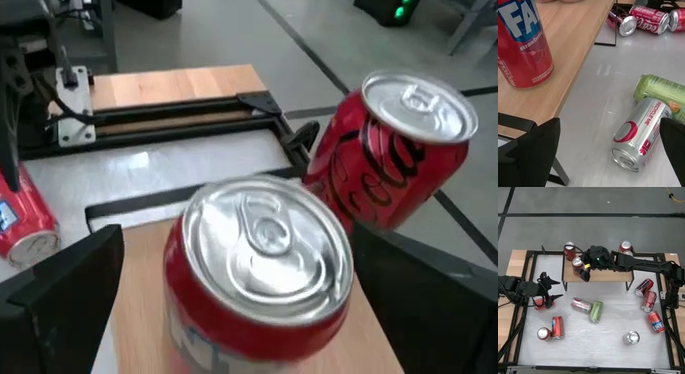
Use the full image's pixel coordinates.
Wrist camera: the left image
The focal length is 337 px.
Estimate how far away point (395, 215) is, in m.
0.18
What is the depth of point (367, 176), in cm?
16.5
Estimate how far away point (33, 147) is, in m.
0.46
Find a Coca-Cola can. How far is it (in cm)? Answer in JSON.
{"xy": [397, 145], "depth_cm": 15.1}
